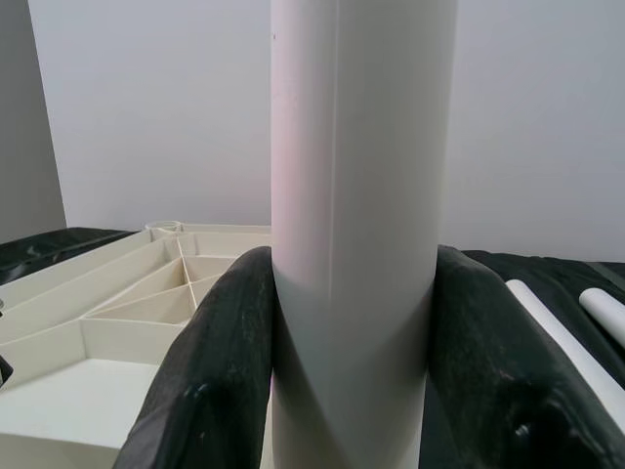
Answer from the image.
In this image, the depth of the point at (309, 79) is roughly 6.8 cm.
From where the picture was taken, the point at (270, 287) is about 7.9 cm away.
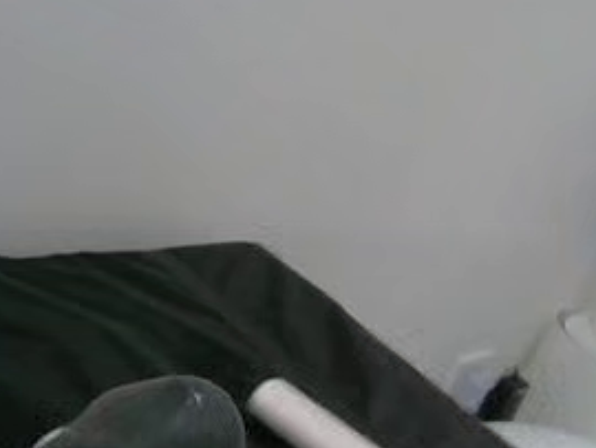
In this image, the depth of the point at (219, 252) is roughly 69.6 cm.
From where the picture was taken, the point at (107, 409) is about 8.6 cm away.
